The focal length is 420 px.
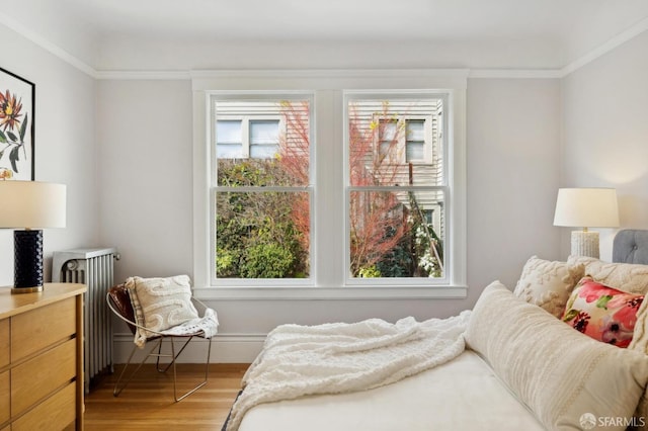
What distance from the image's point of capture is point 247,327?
3549mm

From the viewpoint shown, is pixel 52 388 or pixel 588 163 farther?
pixel 588 163

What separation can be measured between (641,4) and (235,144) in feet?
9.97

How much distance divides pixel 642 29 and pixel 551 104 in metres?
0.95

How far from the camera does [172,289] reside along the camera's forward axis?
126 inches

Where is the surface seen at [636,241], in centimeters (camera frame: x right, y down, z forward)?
(182, 15, 243)

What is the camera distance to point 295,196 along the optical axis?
11.9 ft

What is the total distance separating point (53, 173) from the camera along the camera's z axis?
117 inches

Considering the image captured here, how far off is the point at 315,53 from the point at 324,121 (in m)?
0.58

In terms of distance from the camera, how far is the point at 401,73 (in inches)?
138

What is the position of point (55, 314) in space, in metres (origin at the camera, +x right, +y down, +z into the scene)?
(-1.39, 0.51, 2.15)

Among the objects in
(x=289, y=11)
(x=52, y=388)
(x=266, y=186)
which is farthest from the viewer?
(x=266, y=186)

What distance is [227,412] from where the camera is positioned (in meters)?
2.70

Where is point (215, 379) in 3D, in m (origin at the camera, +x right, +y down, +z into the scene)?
(-0.84, 1.27, 3.22)

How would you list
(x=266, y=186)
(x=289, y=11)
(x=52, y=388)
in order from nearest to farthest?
(x=52, y=388) → (x=289, y=11) → (x=266, y=186)

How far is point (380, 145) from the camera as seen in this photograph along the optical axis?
363 centimetres

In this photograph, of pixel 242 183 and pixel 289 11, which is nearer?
pixel 289 11

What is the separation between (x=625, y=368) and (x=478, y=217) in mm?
2416

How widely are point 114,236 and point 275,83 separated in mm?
1878

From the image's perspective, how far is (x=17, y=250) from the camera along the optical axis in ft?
7.27

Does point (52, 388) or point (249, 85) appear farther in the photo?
point (249, 85)

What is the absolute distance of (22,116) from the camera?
2.68m

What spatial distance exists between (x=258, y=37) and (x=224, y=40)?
30cm
